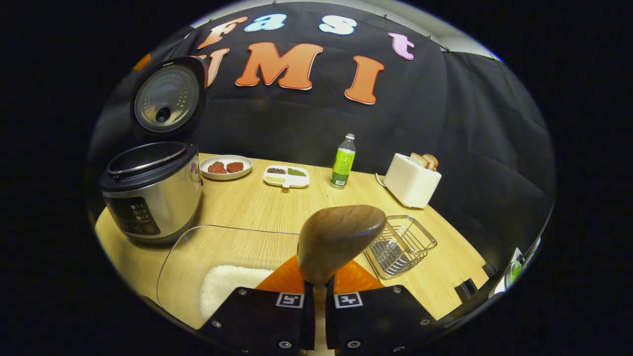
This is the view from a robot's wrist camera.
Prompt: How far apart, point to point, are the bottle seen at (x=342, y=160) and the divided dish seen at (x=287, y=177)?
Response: 8 inches

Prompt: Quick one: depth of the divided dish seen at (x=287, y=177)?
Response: 21 inches

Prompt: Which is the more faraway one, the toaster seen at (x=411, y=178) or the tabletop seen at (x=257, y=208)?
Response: the toaster

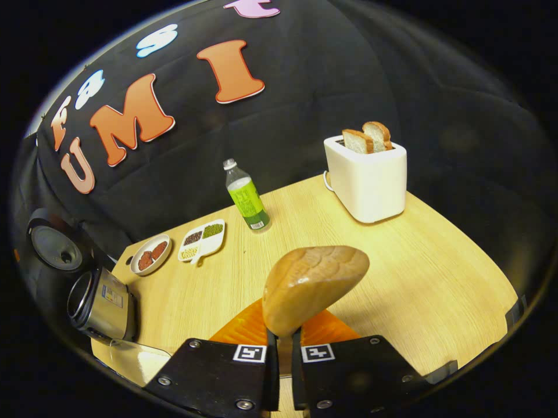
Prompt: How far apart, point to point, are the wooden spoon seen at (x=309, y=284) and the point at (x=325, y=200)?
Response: 18 inches

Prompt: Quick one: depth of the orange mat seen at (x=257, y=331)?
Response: 3 inches

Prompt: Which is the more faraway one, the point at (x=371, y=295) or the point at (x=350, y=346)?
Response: the point at (x=371, y=295)

